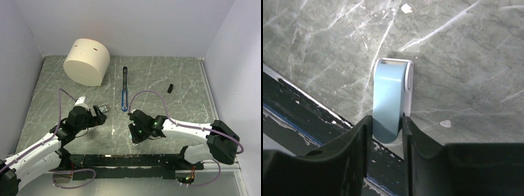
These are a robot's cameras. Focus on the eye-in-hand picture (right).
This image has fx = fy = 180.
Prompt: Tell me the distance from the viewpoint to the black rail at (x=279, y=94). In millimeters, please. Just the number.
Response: 218

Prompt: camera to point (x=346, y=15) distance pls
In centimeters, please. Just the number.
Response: 14.9

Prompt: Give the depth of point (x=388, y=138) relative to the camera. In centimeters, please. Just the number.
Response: 14.2

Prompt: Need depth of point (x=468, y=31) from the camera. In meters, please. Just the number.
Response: 0.128

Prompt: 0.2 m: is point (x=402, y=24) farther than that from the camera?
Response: nope

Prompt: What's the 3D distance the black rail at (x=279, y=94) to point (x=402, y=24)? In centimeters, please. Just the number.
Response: 17.6

